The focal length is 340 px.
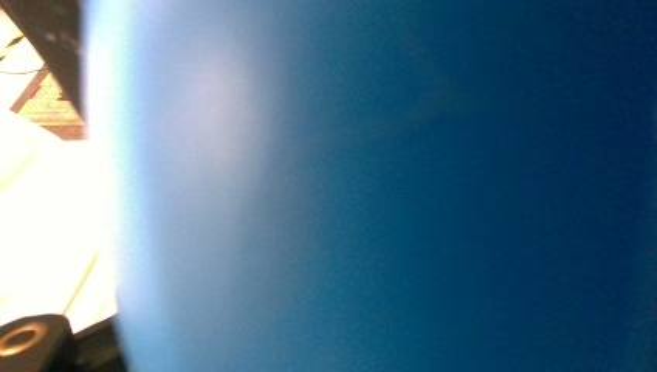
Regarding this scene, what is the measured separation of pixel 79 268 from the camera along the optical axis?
29.6 cm

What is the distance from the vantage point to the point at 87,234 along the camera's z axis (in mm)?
317
